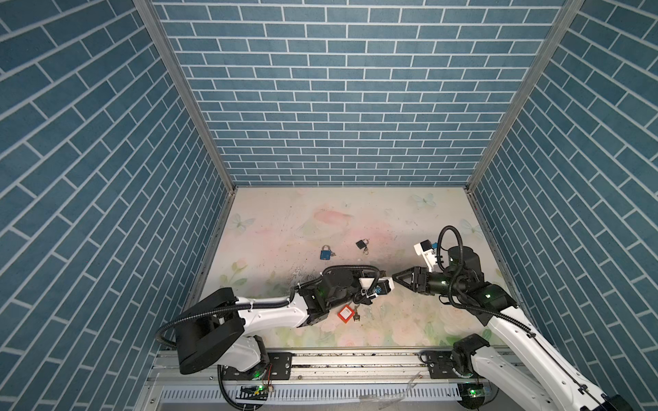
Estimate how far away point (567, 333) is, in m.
0.745
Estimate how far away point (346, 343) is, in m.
0.798
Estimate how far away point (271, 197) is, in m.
1.209
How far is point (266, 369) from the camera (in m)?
0.741
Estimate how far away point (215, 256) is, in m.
1.001
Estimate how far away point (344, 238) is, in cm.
105.2
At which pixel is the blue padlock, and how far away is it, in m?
(325, 253), 0.986 m
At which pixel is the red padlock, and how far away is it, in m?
(346, 313), 0.838 m
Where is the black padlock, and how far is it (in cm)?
(361, 244), 101.9 cm
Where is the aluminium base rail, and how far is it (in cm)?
(413, 379), 73.2 cm
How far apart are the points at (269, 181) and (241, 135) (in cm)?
26.4
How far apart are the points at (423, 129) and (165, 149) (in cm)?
93.8
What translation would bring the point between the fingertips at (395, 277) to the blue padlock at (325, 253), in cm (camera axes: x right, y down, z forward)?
-22.3, -2.7, 24.8
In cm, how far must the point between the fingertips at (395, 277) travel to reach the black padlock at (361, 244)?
29.8
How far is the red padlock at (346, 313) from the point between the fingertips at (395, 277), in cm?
22.8
